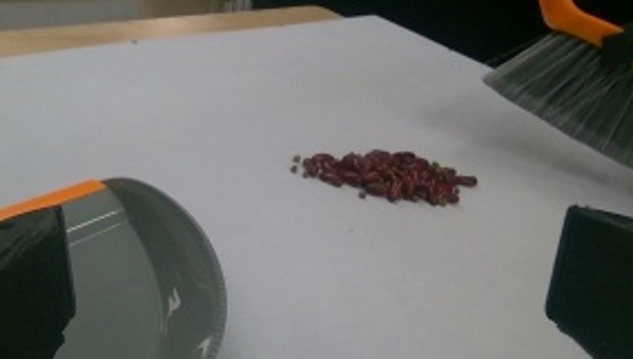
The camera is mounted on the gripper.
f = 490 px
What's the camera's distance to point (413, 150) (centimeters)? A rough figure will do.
40 cm.
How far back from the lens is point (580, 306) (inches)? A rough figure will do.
3 in.
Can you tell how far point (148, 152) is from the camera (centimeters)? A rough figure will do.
30 cm.
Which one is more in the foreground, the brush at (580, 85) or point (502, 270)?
Point (502, 270).
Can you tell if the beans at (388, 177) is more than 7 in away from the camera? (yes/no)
Yes.
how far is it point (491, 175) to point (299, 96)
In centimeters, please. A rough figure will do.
17 cm.
